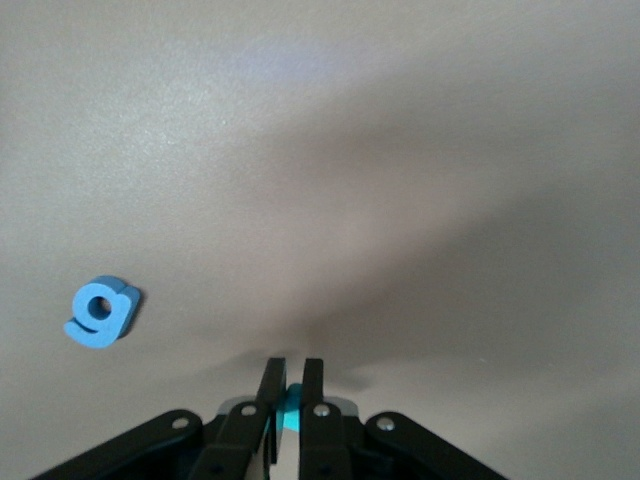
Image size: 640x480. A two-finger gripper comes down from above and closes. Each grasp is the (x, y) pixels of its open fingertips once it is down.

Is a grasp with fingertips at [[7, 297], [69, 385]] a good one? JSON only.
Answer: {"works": false, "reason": "misses"}

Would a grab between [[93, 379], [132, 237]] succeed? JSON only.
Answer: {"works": true}

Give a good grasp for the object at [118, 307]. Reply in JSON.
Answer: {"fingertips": [[56, 287], [152, 332]]}

